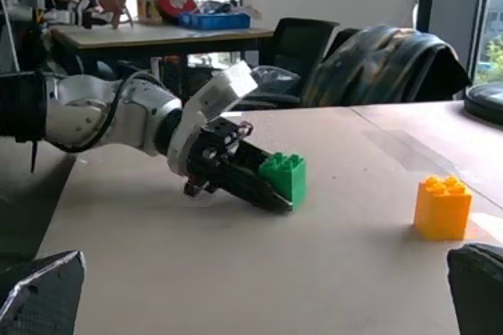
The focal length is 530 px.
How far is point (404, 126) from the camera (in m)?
0.70
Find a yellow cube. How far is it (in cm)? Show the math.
Position in the image: (442, 207)
Opposite edges: (438, 239), (447, 177)
Size in the image = √((447 − 438)² + (239 − 177)²) = 63 px
Physical size ≈ 4.8 cm
Depth = focal length × physical size / size in the image = 530 × 4.8 / 63 = 40.4 cm
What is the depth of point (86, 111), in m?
0.48
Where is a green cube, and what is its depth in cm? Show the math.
Position in the image: (282, 170)
Opposite edges: (272, 156), (306, 190)
Size in the image = √((306 − 272)² + (190 − 156)²) = 48 px
Physical size ≈ 4.3 cm
Depth = focal length × physical size / size in the image = 530 × 4.3 / 48 = 47.5 cm
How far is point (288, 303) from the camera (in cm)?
32.9
